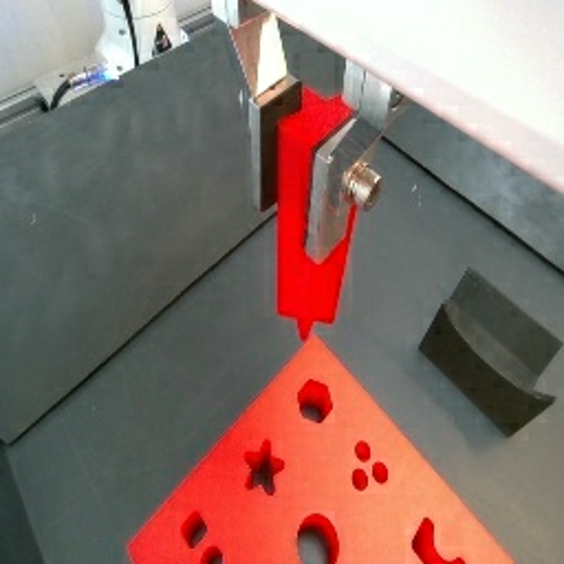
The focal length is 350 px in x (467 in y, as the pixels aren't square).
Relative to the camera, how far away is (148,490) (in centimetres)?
34.7

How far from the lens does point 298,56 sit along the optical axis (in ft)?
1.733

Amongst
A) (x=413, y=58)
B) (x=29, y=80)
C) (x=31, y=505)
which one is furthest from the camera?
(x=29, y=80)

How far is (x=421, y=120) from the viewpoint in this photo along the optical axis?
1.909ft

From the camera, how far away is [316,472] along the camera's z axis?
0.313 m

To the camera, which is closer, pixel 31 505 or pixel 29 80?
pixel 31 505

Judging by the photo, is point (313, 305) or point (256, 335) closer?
point (313, 305)

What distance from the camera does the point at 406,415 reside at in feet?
1.281

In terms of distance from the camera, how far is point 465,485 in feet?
1.171

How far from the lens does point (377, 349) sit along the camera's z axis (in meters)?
0.429

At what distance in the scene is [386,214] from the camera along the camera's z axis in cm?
53.9

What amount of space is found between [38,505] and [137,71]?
36.8cm

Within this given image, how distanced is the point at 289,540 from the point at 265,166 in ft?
0.802

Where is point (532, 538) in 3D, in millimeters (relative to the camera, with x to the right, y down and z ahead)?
(252, 187, 336)

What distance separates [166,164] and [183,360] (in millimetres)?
184

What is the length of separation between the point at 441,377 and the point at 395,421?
0.254 ft

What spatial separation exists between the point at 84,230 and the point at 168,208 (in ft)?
0.320

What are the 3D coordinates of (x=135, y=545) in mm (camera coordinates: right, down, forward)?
(-116, 162, 283)

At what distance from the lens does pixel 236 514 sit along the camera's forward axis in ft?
0.969

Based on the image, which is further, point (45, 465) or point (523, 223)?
point (523, 223)

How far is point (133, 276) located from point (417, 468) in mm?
348

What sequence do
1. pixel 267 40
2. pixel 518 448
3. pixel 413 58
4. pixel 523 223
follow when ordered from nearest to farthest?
pixel 413 58 < pixel 267 40 < pixel 518 448 < pixel 523 223

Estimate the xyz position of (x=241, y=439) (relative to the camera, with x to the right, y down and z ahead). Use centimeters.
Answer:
(-3.2, 11.0, 32.5)
